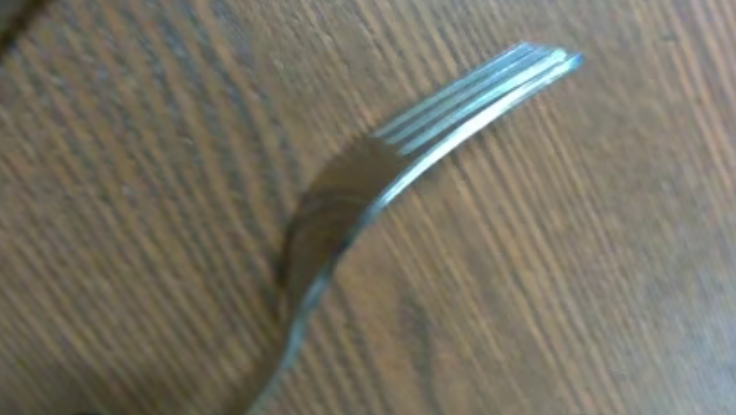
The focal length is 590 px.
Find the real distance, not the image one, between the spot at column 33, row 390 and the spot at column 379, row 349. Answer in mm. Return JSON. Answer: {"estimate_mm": 78}
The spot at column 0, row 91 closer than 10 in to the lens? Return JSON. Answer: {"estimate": true}
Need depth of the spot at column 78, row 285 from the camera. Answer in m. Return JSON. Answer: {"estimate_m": 0.120}
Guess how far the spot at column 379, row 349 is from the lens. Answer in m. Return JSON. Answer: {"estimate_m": 0.129}
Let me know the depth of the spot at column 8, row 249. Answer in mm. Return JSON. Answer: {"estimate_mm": 117}
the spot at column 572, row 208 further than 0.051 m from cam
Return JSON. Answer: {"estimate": true}
